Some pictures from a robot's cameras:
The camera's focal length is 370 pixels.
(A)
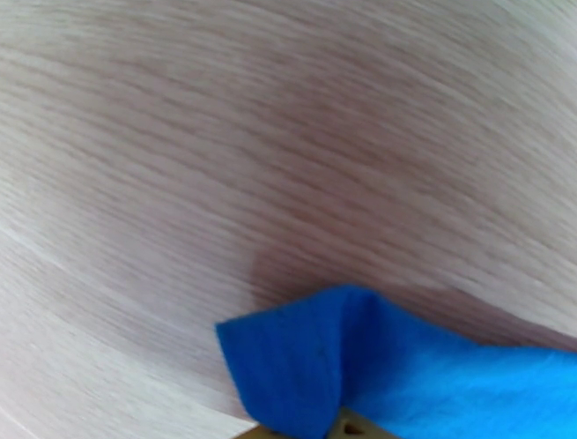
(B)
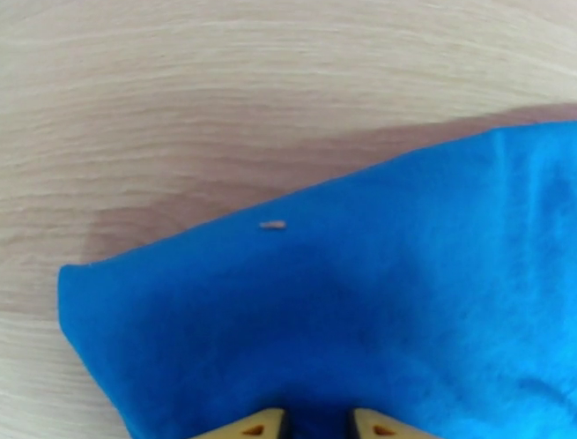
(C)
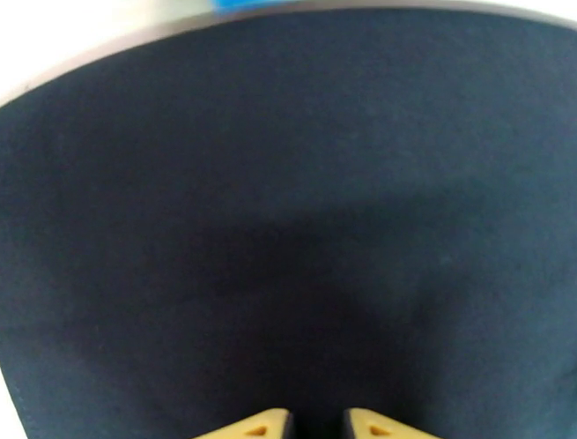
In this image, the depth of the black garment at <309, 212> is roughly 8.8 cm.
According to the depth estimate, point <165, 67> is 9.4 cm from the camera.
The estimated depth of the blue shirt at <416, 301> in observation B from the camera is 9.2 cm.
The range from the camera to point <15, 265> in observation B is 8.8 cm.
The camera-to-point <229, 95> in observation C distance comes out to 9.1 cm.
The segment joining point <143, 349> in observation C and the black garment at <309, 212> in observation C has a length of 5.8 cm.
